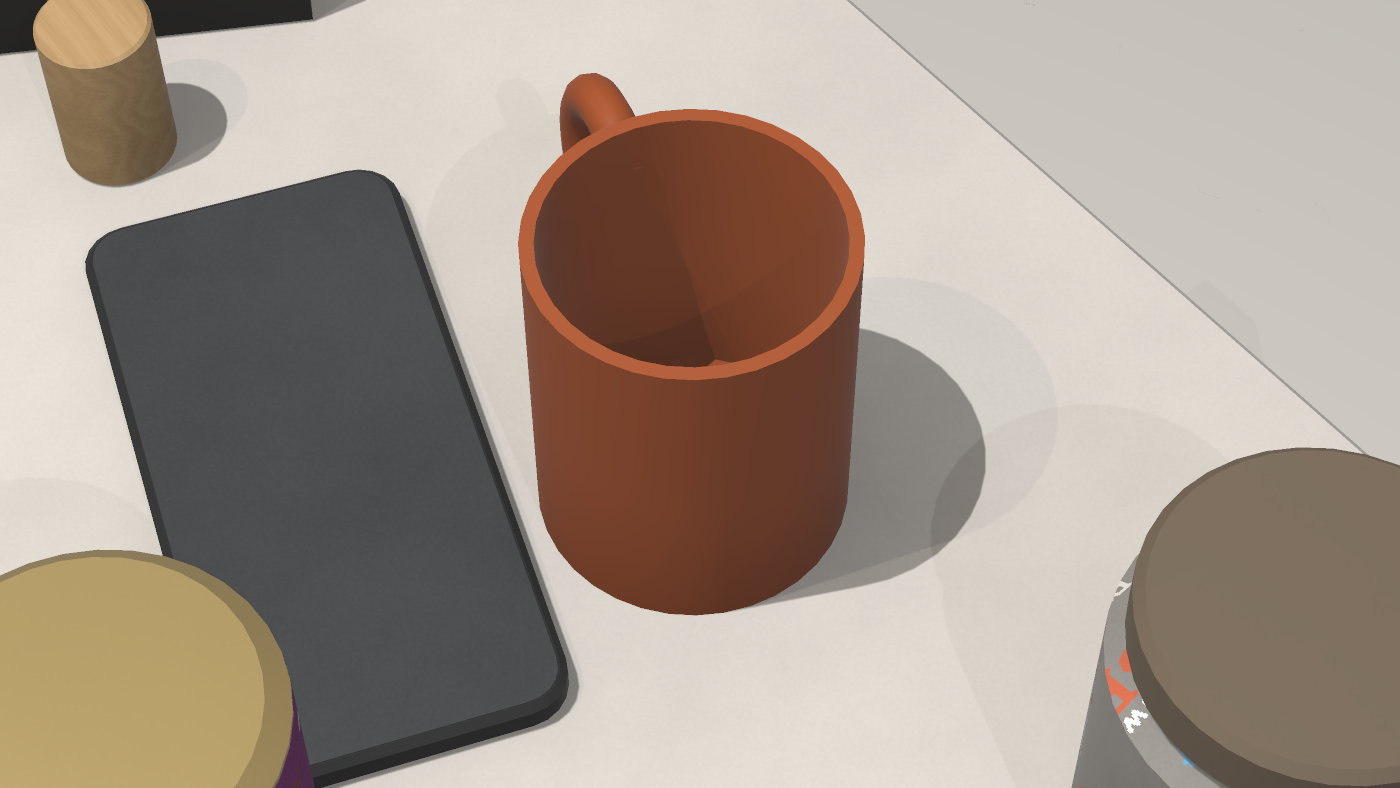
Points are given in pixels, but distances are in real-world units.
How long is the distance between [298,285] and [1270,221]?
3.640 feet

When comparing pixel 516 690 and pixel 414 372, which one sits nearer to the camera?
pixel 516 690

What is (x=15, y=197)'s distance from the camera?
691 millimetres

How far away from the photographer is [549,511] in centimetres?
62.7

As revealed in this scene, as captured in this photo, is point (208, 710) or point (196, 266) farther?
point (196, 266)

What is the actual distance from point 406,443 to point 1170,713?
0.202 metres

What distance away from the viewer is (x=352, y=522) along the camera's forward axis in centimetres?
62.8

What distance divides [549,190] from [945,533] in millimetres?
120

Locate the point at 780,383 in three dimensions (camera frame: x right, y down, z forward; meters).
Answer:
(0.015, -0.002, 0.565)

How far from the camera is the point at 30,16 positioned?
2.320 ft

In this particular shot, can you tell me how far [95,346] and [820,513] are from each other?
0.563 ft

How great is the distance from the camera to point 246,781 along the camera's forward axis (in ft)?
1.524

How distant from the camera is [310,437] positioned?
64.1 cm

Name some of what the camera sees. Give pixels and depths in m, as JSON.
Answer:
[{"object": "phone", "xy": [330, 465], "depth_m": 0.636}, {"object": "cylinder", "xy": [106, 88], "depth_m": 0.665}]

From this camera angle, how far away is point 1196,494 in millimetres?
523

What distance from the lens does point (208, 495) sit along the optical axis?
0.632 meters

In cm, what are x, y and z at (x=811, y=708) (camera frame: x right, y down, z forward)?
(2.3, 6.5, 61.1)

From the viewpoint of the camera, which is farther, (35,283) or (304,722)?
(35,283)
